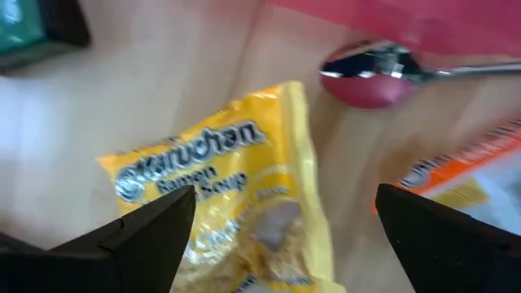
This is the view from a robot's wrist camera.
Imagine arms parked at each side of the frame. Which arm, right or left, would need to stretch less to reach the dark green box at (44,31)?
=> left
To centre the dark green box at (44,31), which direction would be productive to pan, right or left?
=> left
